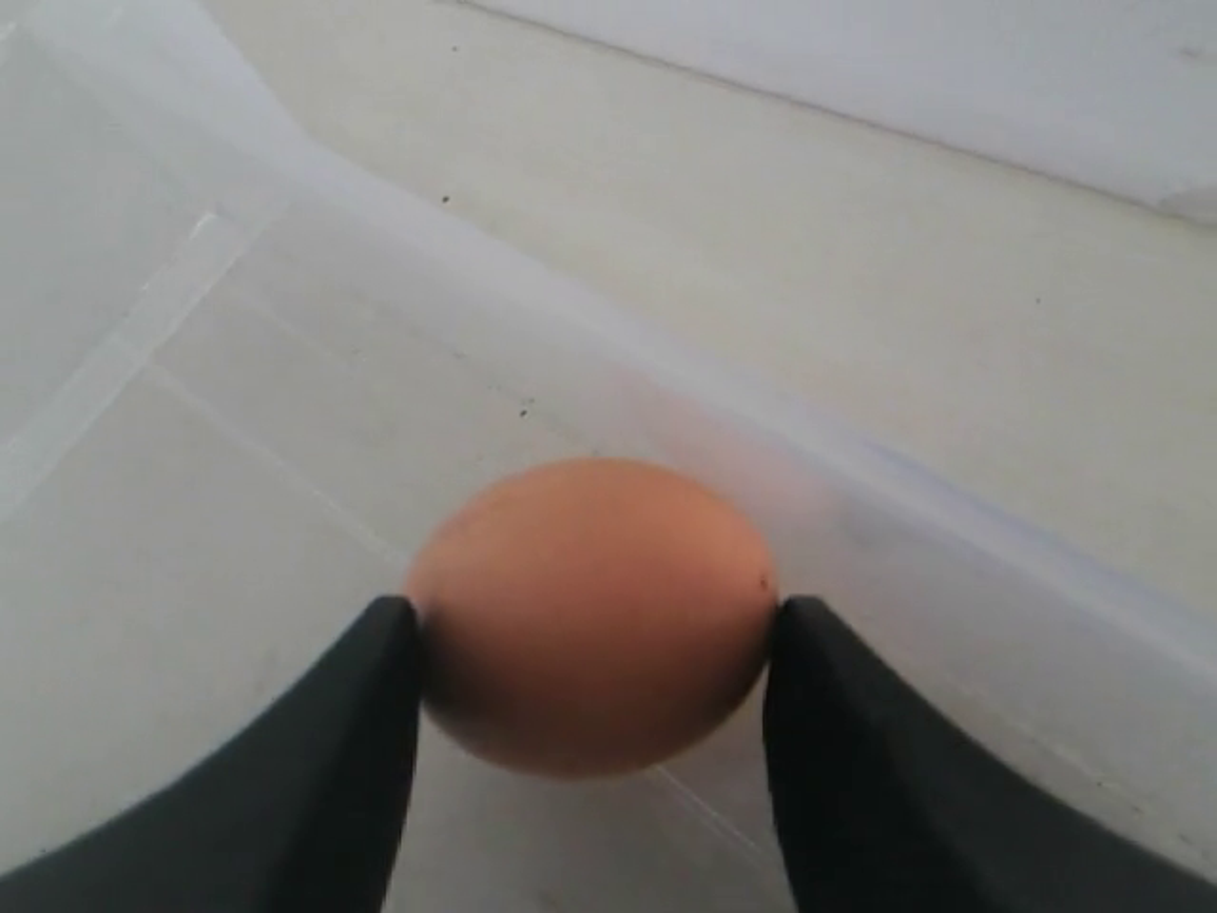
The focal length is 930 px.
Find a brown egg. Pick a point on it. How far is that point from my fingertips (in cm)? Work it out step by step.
Where the fingertips would meet: at (601, 666), depth ~ 12.0 cm
Brown egg: at (594, 598), depth ~ 11.5 cm
Ahead = object depth - fingertip depth = 11.5 - 12.0 = -0.5 cm
Right of the fingertips ~ -0.1 cm
Down from the fingertips ~ -1.0 cm
Distance = sqrt(ahead**2 + right**2 + down**2) = sqrt((-0.5)**2 + (-0.1)**2 + (-1.0)**2) = 1.1 cm
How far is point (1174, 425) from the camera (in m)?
0.148
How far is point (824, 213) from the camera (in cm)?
18.1
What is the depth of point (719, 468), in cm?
16.4
